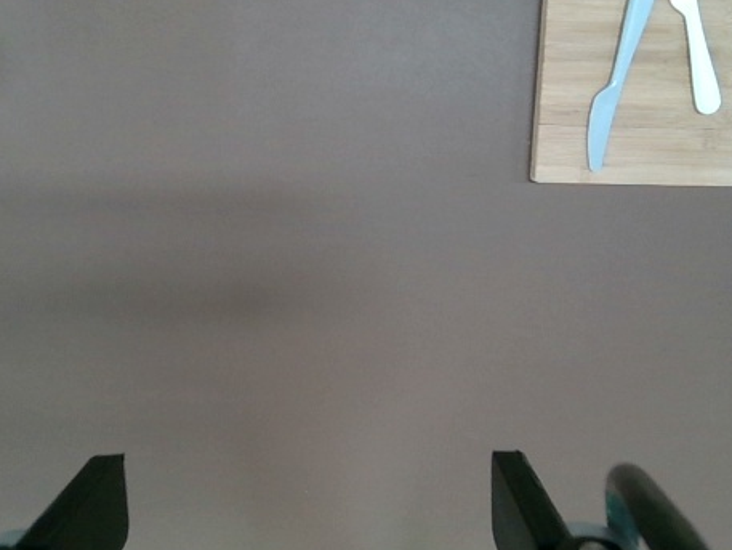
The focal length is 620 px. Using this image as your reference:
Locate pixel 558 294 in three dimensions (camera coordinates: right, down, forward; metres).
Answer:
(0.195, 0.019, 0.638)

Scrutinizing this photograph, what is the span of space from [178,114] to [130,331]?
224mm

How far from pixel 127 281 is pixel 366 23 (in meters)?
0.34

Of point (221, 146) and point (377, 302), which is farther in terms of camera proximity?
point (377, 302)

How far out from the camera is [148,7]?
1.803ft

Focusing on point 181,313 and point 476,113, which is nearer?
point 476,113

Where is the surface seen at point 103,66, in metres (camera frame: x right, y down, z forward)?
(-0.246, -0.195, 0.561)

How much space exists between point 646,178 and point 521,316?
0.595ft

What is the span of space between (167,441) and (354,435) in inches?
7.83

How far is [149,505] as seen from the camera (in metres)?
0.68

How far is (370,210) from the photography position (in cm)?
60.8

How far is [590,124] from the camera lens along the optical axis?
58.6 centimetres

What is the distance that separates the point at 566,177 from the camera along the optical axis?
598 mm

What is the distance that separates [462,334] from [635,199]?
0.714ft

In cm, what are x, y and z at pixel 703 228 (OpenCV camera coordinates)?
(33.9, -4.7, 62.6)

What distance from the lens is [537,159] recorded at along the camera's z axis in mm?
592

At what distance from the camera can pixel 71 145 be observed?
57.8 cm

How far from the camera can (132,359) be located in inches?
25.07

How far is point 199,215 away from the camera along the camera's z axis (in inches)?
23.68

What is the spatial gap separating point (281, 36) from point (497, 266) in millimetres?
307
